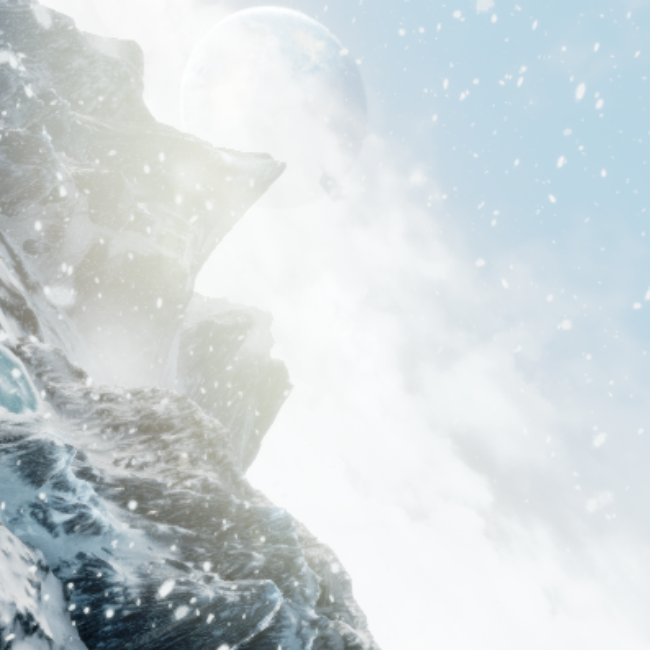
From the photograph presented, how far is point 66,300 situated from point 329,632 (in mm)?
29494

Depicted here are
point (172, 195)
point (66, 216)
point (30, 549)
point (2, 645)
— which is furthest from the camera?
point (172, 195)

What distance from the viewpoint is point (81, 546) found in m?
12.3

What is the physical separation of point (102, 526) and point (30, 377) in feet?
28.5

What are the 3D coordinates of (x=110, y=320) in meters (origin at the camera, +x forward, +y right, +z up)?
(40.50, -17.55, 0.50)

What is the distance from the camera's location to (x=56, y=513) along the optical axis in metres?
12.0

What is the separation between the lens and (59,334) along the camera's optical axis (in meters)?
30.5

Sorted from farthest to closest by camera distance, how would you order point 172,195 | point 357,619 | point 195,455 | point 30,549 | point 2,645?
point 172,195 → point 195,455 → point 357,619 → point 30,549 → point 2,645

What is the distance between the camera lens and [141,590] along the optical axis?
12.7 m

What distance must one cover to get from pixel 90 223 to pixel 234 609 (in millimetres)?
36120

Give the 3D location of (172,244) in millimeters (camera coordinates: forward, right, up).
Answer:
(51015, -15820, 8299)

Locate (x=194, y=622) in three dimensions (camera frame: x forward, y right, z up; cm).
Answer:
(1304, -323, -685)

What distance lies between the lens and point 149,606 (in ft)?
41.0

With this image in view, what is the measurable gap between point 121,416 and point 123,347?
867 inches

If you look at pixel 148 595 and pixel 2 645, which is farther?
pixel 148 595

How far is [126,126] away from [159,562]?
58.5 meters

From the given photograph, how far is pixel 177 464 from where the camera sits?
67.7 feet

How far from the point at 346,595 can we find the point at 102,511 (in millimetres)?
10170

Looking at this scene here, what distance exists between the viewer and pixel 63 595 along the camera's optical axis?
1124 centimetres

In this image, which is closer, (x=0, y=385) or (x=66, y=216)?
(x=0, y=385)

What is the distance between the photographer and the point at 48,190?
35.7 m

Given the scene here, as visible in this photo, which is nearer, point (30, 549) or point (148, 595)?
point (30, 549)

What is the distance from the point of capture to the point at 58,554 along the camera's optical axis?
11669 millimetres
